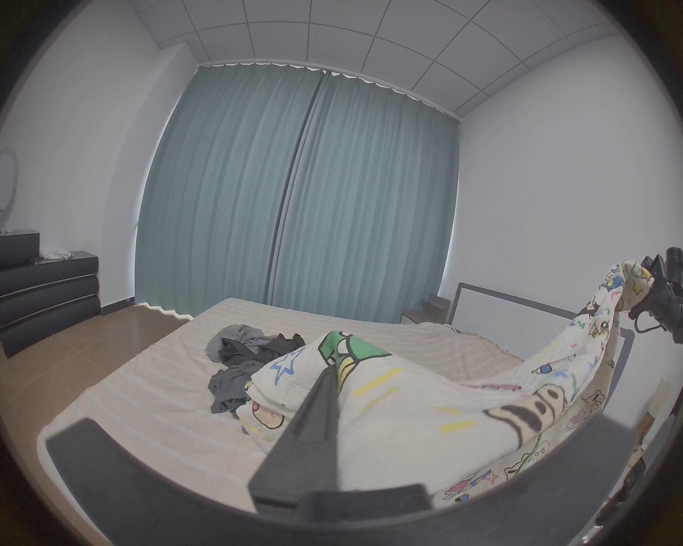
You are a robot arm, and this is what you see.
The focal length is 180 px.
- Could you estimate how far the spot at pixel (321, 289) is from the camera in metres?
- Roughly 1.66 m.
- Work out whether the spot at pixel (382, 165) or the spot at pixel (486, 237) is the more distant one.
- I'd go with the spot at pixel (382, 165).
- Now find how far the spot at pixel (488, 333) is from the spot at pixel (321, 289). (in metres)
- Somewhere around 1.44 m.
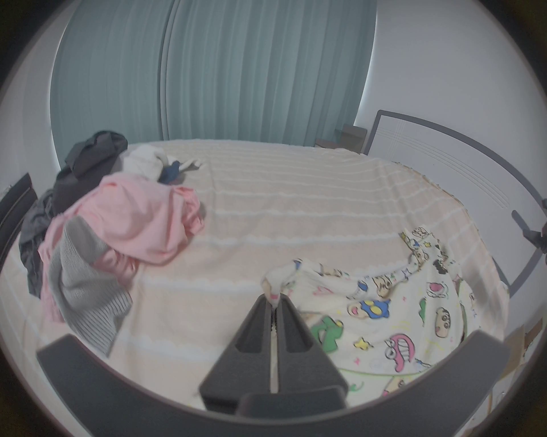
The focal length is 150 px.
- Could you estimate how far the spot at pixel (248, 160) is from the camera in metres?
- Roughly 0.56 m.
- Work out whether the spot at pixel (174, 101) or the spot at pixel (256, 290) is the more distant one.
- I'd go with the spot at pixel (174, 101).
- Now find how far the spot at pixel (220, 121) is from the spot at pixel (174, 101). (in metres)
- Somewhere around 0.41 m.
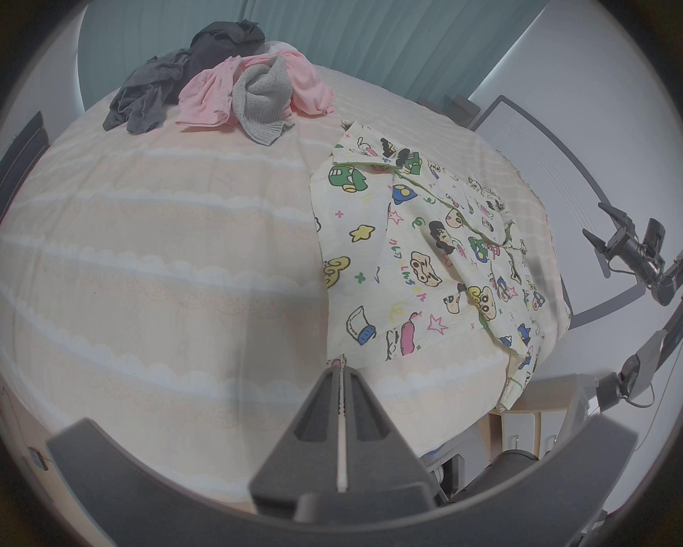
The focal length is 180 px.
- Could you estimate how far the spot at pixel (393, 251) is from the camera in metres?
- Roughly 0.20 m.
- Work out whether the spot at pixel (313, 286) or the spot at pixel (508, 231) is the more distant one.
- I'd go with the spot at pixel (508, 231).
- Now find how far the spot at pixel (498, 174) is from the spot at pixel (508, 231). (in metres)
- Somewhere around 0.49 m.
